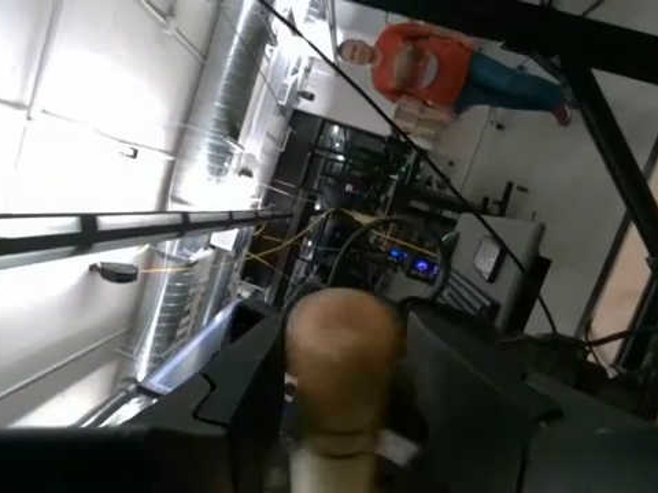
> Which object, the surface at (326, 88) or the surface at (36, 115), has more distance to the camera?
The surface at (326, 88) lies farther out.
> Which object, the surface at (150, 345) or the surface at (193, 359), has more distance to the camera?
The surface at (150, 345) lies farther out.
> Which object, the surface at (52, 148) or the surface at (466, 166), has more distance to the camera?
The surface at (466, 166) lies farther out.
> Taking depth into account, what's the distance between the surface at (150, 345) and the surface at (52, 148)?
They're about 2.24 m apart.
